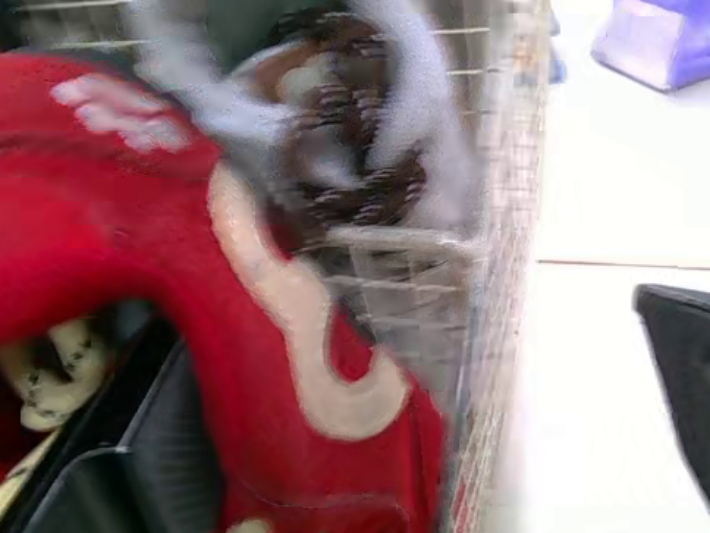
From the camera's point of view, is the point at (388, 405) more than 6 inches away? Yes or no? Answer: no
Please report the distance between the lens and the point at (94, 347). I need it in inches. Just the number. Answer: 2.8
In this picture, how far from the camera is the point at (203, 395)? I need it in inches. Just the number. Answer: 2.8
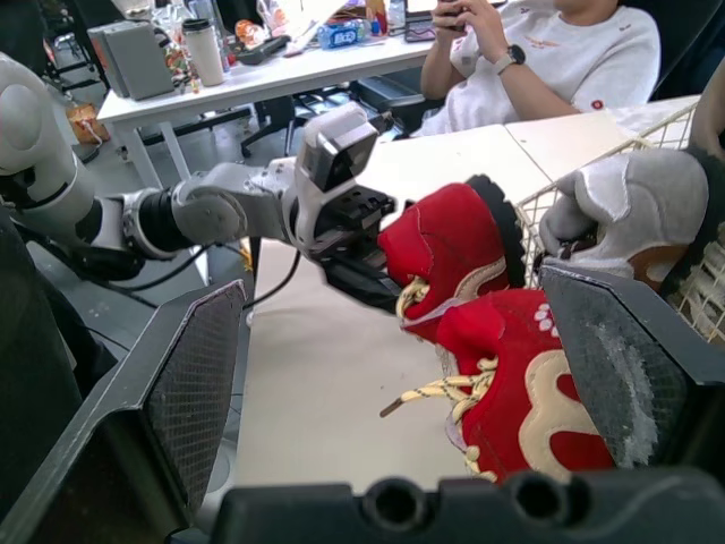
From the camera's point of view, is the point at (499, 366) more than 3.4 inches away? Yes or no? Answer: yes
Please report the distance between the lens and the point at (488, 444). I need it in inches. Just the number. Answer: 7.0
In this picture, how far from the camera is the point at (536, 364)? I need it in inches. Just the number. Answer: 7.0
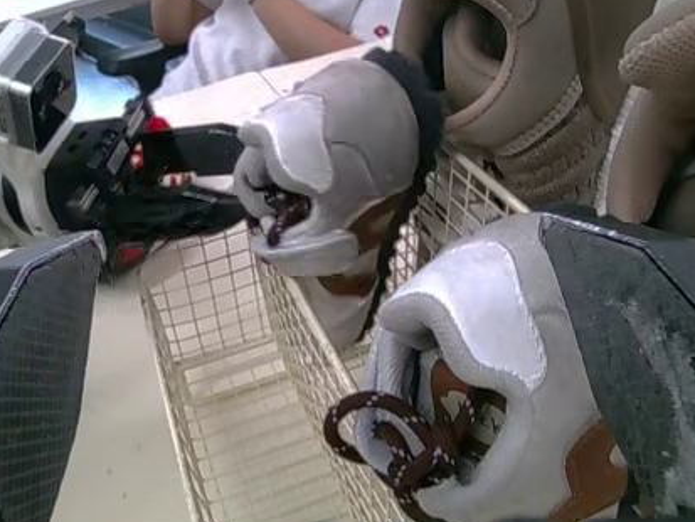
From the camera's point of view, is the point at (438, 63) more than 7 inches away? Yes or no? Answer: yes
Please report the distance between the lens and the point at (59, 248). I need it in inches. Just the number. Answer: 3.4
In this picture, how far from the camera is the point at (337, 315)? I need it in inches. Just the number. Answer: 11.6
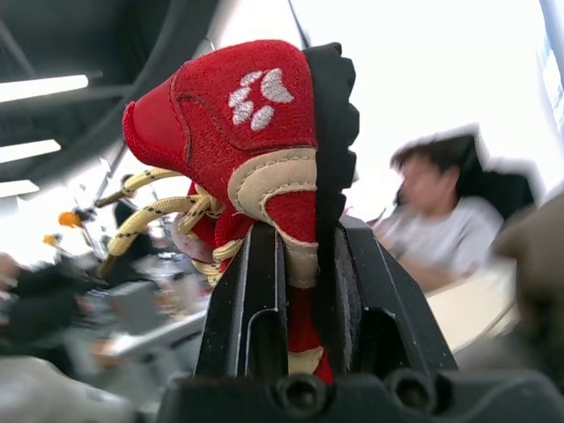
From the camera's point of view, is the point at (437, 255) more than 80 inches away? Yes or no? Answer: no
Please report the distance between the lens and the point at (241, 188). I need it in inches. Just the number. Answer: 3.2
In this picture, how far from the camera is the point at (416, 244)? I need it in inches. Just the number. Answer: 39.1
